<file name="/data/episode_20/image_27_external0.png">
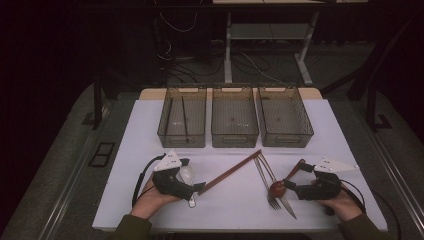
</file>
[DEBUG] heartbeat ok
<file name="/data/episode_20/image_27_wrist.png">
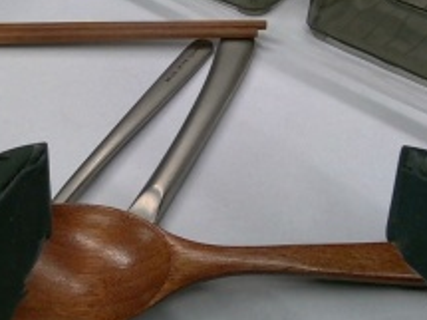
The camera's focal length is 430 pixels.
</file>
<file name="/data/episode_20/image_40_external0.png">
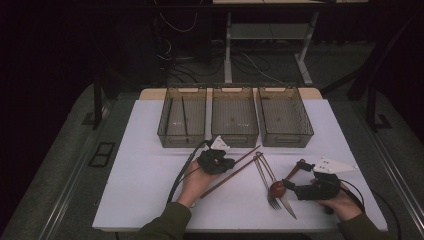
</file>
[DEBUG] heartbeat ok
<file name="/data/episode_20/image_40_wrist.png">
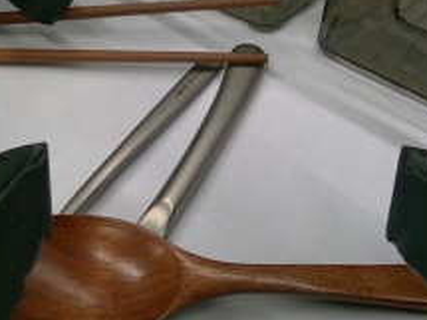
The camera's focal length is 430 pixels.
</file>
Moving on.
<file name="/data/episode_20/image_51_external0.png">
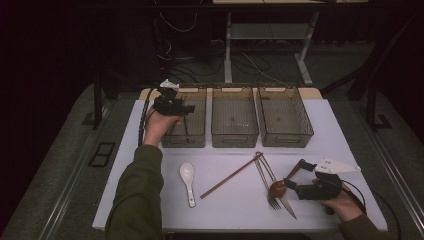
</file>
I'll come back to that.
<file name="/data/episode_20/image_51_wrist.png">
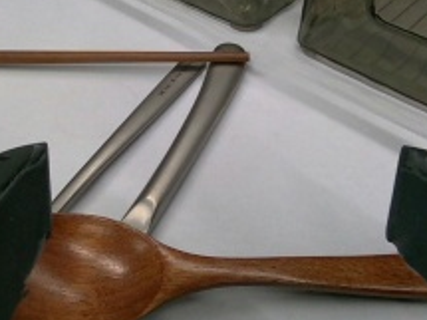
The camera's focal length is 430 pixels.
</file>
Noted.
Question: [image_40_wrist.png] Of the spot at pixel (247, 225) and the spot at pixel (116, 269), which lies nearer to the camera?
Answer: The spot at pixel (116, 269).

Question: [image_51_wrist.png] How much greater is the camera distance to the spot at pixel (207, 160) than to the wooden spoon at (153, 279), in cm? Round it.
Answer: 5 cm.

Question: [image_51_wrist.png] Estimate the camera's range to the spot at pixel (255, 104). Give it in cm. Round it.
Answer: 20 cm.

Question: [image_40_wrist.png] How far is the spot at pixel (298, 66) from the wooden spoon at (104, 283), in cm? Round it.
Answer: 14 cm.

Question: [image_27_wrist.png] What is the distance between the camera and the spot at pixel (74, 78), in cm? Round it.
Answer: 21 cm.

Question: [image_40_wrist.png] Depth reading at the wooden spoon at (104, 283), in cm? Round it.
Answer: 13 cm.

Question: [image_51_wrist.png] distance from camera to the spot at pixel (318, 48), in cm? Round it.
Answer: 22 cm.

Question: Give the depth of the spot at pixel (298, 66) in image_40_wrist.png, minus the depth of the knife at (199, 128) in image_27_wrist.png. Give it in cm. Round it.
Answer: 4 cm.

